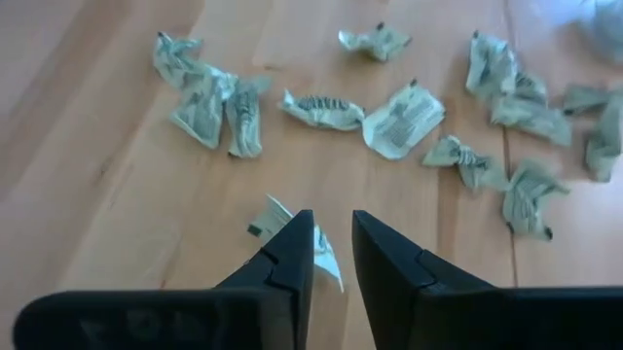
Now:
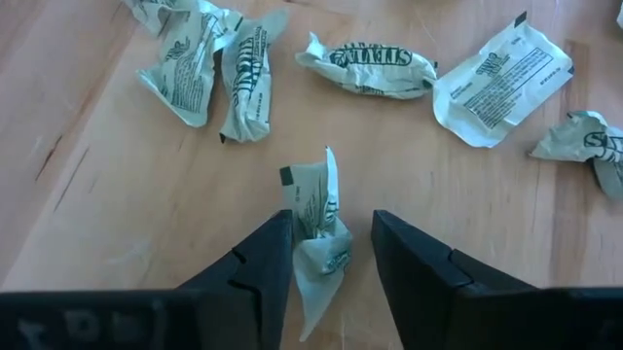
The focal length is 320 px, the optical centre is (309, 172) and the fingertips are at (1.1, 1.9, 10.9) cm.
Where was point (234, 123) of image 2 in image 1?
[237, 146]
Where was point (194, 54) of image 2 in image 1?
[209, 102]
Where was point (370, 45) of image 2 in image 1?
[322, 97]
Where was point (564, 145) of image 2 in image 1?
[439, 156]
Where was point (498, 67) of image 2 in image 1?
[401, 111]
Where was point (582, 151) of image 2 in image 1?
[449, 159]
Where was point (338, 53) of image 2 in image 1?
[302, 102]
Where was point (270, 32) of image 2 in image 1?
[259, 89]
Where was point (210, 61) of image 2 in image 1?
[220, 106]
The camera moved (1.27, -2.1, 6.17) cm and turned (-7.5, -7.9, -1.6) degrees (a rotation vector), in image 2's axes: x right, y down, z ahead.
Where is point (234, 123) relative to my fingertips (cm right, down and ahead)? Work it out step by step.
In image 1: (237, 146)
Lens distortion: small
Without the rotation = (237, 146) rotated by (7.5, 7.9, 1.6) degrees = (283, 103)
Shift in x = 283 - 234 = 49 px
Pixels from centre = 283 - 309 = -26 px
Depth = (focal length × move right - pixels from centre × move ahead) / shift = (320 × 1.27 - (-26) × 6.17) / 49 = (406.4 - (-160.42)) / 49 = 566.82 / 49 = 11.6 cm
Right of the camera = (x - centre x) × depth / focal length = (234 - 309) × 11.6 / 320 = -2.7 cm
Down from the camera = (y - centre y) × depth / focal length = (123 - 172) × 11.6 / 320 = -1.8 cm
From the fingertips = (right, down, depth) - fingertips = (-2.7, -1.8, 11.6) - (1.1, 1.9, 10.9) = (-3.8, -3.7, 0.7) cm
Would closing now pinch that exact spot? no
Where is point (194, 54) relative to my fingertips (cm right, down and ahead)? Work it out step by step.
In image 1: (209, 102)
Lens distortion: small
Without the rotation = (209, 102) rotated by (7.5, 7.9, 1.6) degrees = (255, 57)
Shift in x = 255 - 194 = 61 px
Pixels from centre = 255 - 309 = -54 px
Depth = (focal length × move right - pixels from centre × move ahead) / shift = (320 × 1.27 - (-54) × 6.17) / 61 = (406.4 - (-333.18)) / 61 = 739.58 / 61 = 12.1 cm
Right of the camera = (x - centre x) × depth / focal length = (194 - 309) × 12.1 / 320 = -4.3 cm
Down from the camera = (y - centre y) × depth / focal length = (54 - 172) × 12.1 / 320 = -4.5 cm
From the fingertips = (right, down, depth) - fingertips = (-4.3, -4.5, 12.1) - (1.1, 1.9, 10.9) = (-5.4, -6.4, 1.2) cm
Would closing now pinch that exact spot? no
